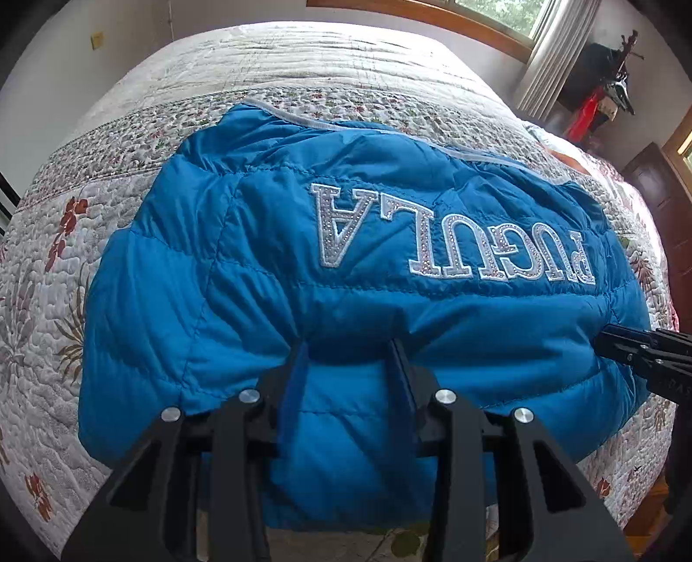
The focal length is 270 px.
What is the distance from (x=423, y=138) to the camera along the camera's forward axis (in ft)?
0.893

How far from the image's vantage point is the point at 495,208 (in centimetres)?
17.3

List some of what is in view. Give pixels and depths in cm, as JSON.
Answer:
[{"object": "blue jacket", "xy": [268, 241], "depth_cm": 13.4}, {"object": "bed", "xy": [329, 54], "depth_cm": 38.8}]

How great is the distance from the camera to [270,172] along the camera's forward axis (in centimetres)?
15.1

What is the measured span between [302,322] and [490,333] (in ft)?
0.315

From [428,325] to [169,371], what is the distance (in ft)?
0.412

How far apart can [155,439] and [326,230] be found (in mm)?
122

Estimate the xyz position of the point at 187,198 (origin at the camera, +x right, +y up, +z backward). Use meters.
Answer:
(-0.094, 0.049, -0.134)

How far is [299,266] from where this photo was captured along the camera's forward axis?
0.433ft

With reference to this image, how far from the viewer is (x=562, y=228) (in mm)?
170

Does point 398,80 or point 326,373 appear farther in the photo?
point 398,80

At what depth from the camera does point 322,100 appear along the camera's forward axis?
290 millimetres

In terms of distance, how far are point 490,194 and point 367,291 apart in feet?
0.444

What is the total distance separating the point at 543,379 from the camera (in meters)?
0.112

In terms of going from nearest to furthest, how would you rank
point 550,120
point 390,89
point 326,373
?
point 326,373 < point 390,89 < point 550,120

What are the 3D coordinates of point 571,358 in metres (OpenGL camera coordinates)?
(0.137, -0.047, -0.114)

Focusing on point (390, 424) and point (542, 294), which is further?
point (542, 294)

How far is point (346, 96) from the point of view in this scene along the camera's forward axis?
299 mm
